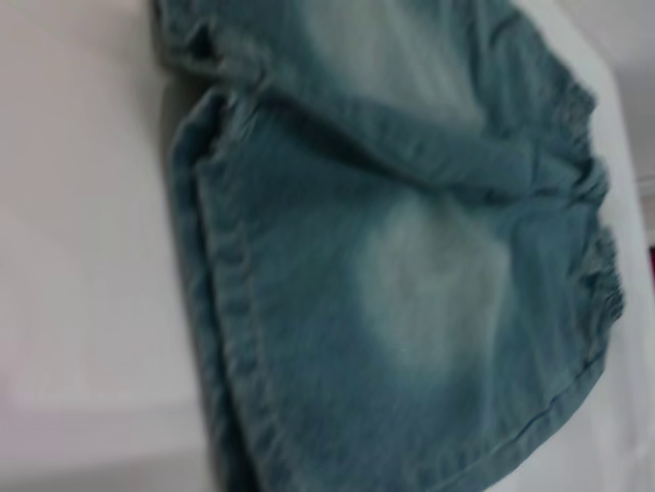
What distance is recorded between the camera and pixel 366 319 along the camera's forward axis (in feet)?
0.835

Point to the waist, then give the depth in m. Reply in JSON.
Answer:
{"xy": [604, 286], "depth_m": 0.530}

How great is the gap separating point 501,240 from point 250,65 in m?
0.228

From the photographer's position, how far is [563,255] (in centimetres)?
45.6

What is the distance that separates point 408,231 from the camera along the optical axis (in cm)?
29.2

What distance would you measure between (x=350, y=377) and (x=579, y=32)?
612 mm

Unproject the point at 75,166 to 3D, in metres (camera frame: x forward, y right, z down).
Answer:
(0.173, -0.068, -0.023)

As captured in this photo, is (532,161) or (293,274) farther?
(532,161)

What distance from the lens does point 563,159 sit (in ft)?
1.528

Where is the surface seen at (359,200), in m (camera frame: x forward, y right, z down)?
(0.265, 0.017, -0.020)

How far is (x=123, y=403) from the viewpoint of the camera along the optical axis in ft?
0.563

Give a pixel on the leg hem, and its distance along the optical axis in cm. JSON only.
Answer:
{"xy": [205, 308], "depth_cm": 19.5}

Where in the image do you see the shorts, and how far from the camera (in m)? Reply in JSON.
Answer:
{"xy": [410, 257], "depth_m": 0.290}

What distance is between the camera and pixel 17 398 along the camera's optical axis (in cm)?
15.1

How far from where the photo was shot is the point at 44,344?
0.158 m

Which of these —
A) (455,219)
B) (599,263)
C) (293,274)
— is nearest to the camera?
(293,274)

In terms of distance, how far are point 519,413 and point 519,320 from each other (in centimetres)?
5.5

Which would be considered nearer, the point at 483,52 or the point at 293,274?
the point at 293,274

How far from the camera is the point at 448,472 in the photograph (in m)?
0.279

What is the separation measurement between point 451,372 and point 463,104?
16.9cm
